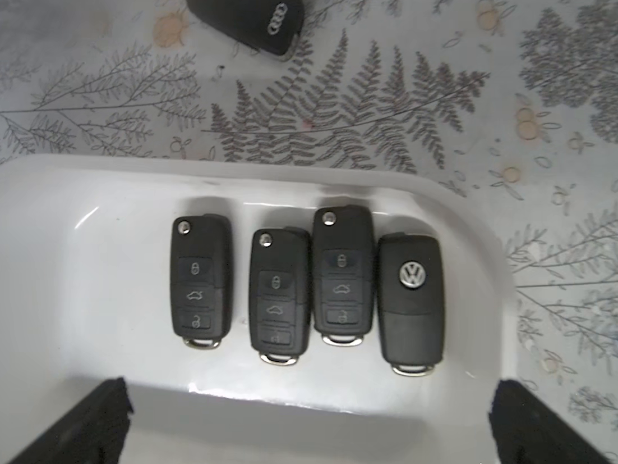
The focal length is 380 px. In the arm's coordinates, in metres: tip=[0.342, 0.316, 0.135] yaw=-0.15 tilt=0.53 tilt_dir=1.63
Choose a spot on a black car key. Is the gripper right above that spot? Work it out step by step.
Black car key: pixel (200, 257)
Where the gripper would land: (335, 302)
Error right in the picture ~ -0.073 m
Error up in the picture ~ 0.020 m
Picture right, in the arm's axes = (cos(yaw), sin(yaw)) = (cos(-0.15), sin(-0.15)) = (0.989, -0.149)
Picture up, in the arm's axes = (-sin(yaw), cos(yaw)) = (0.149, 0.989)
Move = error right * picture right + error up * picture up = -0.073 * (0.989, -0.149) + 0.020 * (0.149, 0.989) = (-0.069, 0.031) m
Goal = tip + move = (0.342, 0.316) + (-0.069, 0.031) = (0.273, 0.347) m
Distance to move = sqrt((-0.069)**2 + 0.031**2) = 0.076 m
Lined up (within 0.02 m)? 0.076 >= 0.02, so no
